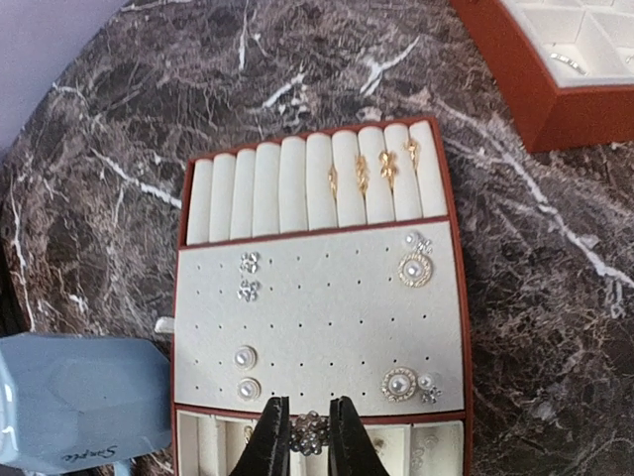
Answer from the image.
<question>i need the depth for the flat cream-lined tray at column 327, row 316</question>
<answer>~15.5 centimetres</answer>
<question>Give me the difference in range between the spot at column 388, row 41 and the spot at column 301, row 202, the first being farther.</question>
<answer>~4.5 centimetres</answer>
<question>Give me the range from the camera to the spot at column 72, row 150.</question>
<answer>~30.4 centimetres</answer>
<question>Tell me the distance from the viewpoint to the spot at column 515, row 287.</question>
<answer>~15.3 centimetres</answer>
